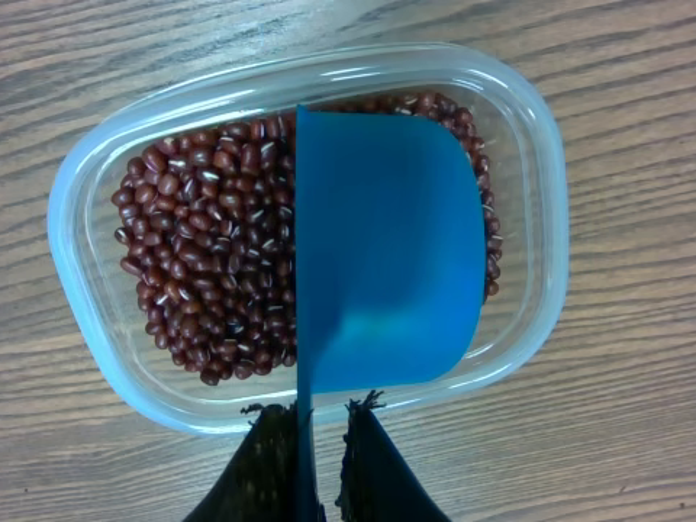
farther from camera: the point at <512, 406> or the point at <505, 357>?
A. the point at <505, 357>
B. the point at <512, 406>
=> B
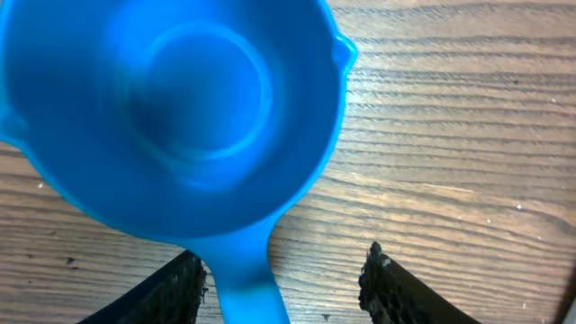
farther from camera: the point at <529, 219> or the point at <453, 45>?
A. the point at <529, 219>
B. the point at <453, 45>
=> A
